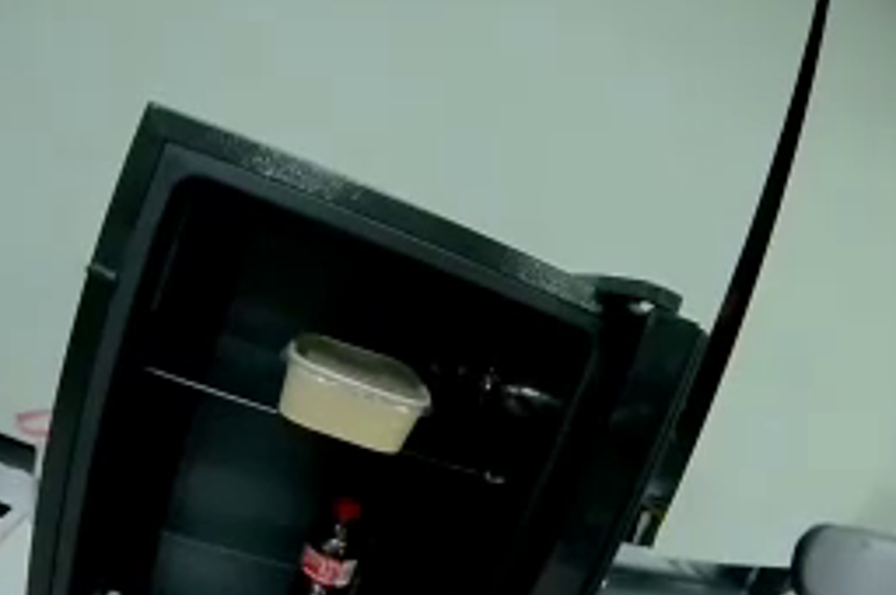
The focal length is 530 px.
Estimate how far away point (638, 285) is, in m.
0.376
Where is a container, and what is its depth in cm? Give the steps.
Position in the image: (341, 390)
Opposite edges: (287, 373), (417, 416)
Apparent size = √((417 − 287)² + (416 − 373)²) = 137 px
Physical size ≈ 10.6 cm
Depth = focal length × physical size ÷ apparent size = 530 × 10.6 ÷ 137 = 41.0 cm
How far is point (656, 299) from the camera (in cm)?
36.8
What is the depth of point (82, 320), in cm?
30.5
